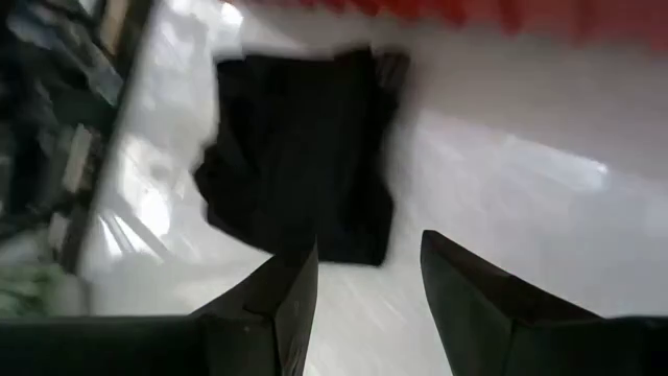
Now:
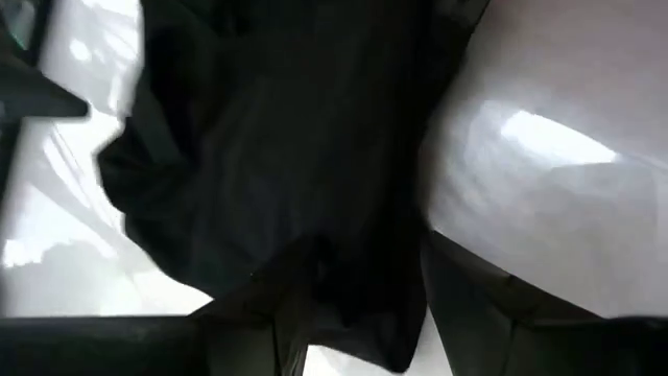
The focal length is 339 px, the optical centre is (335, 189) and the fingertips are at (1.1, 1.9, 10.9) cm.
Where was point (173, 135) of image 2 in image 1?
[242, 159]
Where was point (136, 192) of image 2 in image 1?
[218, 193]
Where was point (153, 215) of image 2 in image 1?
[229, 206]
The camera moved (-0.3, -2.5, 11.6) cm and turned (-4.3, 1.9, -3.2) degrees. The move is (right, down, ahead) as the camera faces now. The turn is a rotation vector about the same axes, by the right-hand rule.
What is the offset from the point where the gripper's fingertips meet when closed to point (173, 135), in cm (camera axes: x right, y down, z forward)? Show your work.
In image 1: (242, 159)
Lens distortion: small
Without the rotation = (242, 159) rotated by (4.3, -1.9, 3.2) degrees = (231, 127)
Disparity in x = 231 - 173 = 58 px
Pixels from centre = 231 - 335 = -104 px
Depth = (focal length * move right - pixels from centre * move ahead) / disparity = (339 * (-0.3) - (-104) * 11.6) / 58 = (-101.7 - (-1206.4)) / 58 = 1104.7 / 58 = 19.0 cm
Right of the camera = (x - centre x) * depth / focal length = (173 - 335) * 19.0 / 339 = -9.1 cm
Down from the camera = (y - centre y) * depth / focal length = (135 - 189) * 19.0 / 339 = -3.0 cm
Offset = (right, down, depth) - fingertips = (-9.1, -3.0, 19.0) - (1.1, 1.9, 10.9) = (-10.2, -4.9, 8.1) cm
Is that point where the fingertips would close? no
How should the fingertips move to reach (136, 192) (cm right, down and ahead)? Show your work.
In image 1: (218, 193)
Lens distortion: small
Without the rotation = (218, 193) rotated by (4.3, -1.9, 3.2) degrees = (206, 160)
Disparity in x = 206 - 136 = 70 px
Pixels from centre = 206 - 335 = -129 px
Depth = (focal length * move right - pixels from centre * move ahead) / disparity = (339 * (-0.3) - (-129) * 11.6) / 70 = (-101.7 - (-1496.4)) / 70 = 1394.7 / 70 = 19.9 cm
Right of the camera ~ -11.8 cm
Down from the camera ~ 0.2 cm
Offset = (right, down, depth) - fingertips = (-11.8, 0.2, 19.9) - (1.1, 1.9, 10.9) = (-12.9, -1.7, 9.0) cm
Is that point where the fingertips would close? no
